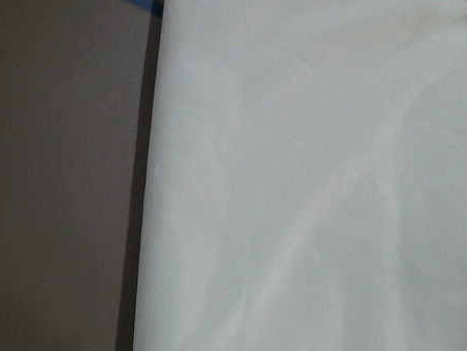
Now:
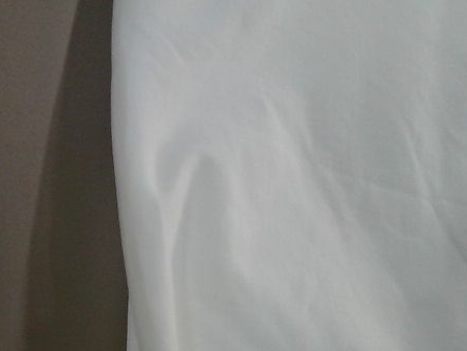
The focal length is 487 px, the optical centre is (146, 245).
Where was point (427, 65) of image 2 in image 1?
[392, 291]
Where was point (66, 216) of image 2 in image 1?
out of view
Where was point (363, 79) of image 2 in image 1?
[344, 319]
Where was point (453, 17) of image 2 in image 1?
[408, 242]
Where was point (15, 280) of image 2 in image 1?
out of view
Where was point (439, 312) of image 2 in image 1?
out of view
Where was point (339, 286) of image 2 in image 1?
out of view
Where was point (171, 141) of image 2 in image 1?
out of view
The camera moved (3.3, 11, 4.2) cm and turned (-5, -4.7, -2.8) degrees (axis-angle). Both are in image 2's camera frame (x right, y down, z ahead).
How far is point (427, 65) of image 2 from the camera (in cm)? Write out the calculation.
Match in image 1: (392, 291)
Lens distortion: small
With the camera's turn undone = (392, 291) rotated by (5, 4.7, 2.8) degrees = (441, 263)
Parallax in y = 263 - 65 = 198 px
Pixels from centre = 263 - 245 = 18 px
Depth = (focal length * move down - pixels from centre * move ahead) / parallax = (487 * 11 - 18 * 4.2) / 198 = (5357 - 75.6) / 198 = 5281.4 / 198 = 26.7 cm
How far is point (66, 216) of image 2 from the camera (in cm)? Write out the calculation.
Match in image 1: out of view, so can't triangulate
Depth by eye: about 18.5 cm
